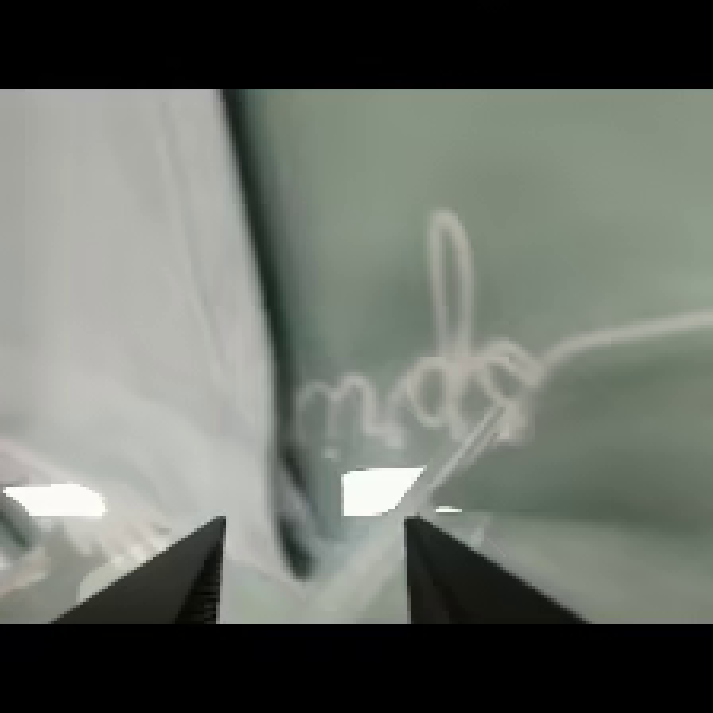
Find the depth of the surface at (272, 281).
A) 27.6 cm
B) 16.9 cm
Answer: B) 16.9 cm
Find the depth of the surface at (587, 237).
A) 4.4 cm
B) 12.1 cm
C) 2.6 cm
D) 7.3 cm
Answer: B) 12.1 cm
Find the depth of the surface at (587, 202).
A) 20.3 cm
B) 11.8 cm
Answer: B) 11.8 cm
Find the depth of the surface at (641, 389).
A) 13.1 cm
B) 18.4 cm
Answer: A) 13.1 cm
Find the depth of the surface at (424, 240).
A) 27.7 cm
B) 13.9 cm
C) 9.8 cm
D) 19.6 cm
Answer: B) 13.9 cm
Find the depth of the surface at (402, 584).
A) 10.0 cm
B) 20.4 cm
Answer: B) 20.4 cm
